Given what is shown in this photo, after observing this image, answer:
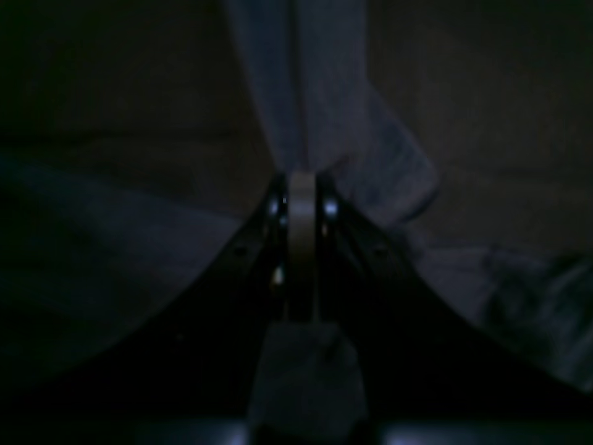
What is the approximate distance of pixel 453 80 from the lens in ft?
0.592

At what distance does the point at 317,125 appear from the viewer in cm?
17.8

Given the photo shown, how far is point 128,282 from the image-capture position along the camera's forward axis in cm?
21.3

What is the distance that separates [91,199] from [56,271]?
53 mm

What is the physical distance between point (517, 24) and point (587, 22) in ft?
0.121

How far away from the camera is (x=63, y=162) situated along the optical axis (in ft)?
0.660

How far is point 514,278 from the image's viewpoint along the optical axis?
198mm

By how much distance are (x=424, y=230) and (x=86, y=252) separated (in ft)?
0.665

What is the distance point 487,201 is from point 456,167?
0.090 ft

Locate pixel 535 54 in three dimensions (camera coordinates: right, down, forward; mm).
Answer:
(128, -90, 175)

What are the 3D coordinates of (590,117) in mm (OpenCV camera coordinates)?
(162, -58, 179)

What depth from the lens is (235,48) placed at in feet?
0.601

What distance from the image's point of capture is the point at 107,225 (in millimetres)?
207

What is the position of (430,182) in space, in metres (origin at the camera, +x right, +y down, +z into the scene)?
(0.075, -0.022, 0.188)

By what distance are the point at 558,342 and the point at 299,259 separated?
197 mm

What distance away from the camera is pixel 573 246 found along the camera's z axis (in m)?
0.193

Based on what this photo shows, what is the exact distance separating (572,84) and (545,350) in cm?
15.3

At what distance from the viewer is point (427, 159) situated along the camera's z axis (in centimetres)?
18.8
